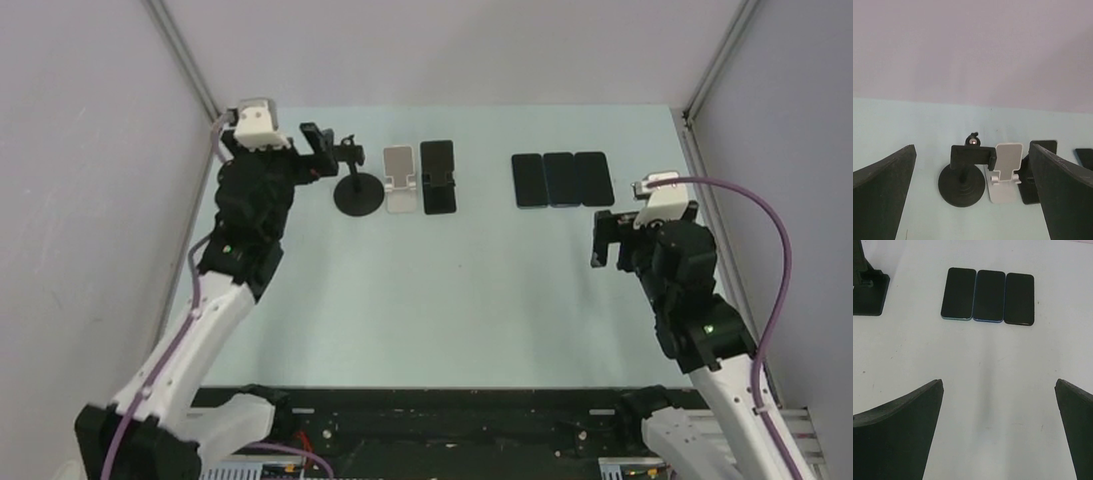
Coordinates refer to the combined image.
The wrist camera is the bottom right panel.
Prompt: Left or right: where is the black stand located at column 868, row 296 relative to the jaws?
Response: left

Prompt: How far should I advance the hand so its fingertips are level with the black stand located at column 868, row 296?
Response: approx. 12 in

